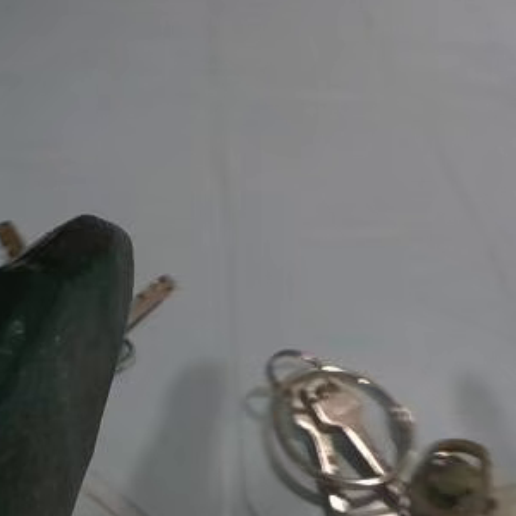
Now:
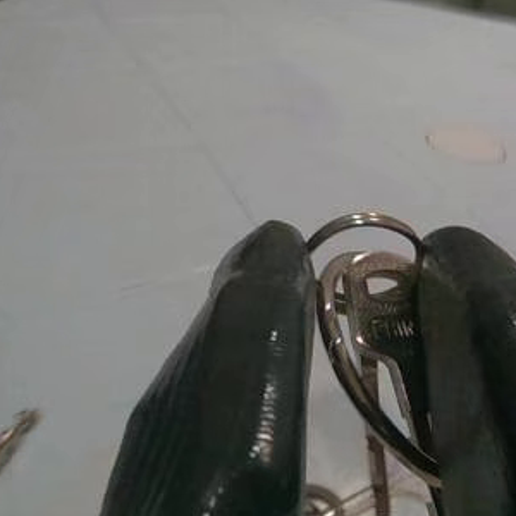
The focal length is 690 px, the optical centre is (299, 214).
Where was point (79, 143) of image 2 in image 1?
[305, 86]
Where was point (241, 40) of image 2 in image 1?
[463, 12]
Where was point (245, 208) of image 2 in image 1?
[453, 185]
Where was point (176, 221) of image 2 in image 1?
[388, 181]
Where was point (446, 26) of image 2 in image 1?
out of view
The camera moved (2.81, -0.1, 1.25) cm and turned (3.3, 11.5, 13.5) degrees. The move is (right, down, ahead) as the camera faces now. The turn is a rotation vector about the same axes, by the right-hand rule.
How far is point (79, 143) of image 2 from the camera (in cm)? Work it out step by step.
Same point in image 1: (305, 86)
Lens distortion: small
Corrected for the turn = (305, 86) rotated by (-3.3, -11.5, -13.5) degrees = (141, 143)
Disparity in x = 141 - 79 = 62 px
Pixels from centre = 141 - 299 = -158 px
Depth = (focal length * move right - pixels from centre * move ahead) / disparity = (690 * 2.81 - (-158) * 1.25) / 62 = (1938.9 - (-197.5)) / 62 = 2136.4 / 62 = 34.5 cm
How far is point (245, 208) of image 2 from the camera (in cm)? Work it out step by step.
Same point in image 1: (453, 185)
Lens distortion: small
Corrected for the turn = (453, 185) rotated by (-3.3, -11.5, -13.5) degrees = (307, 206)
Disparity in x = 307 - 245 = 62 px
Pixels from centre = 307 - 299 = 8 px
Depth = (focal length * move right - pixels from centre * move ahead) / disparity = (690 * 2.81 - 8 * 1.25) / 62 = (1938.9 - 10) / 62 = 1928.9 / 62 = 31.1 cm
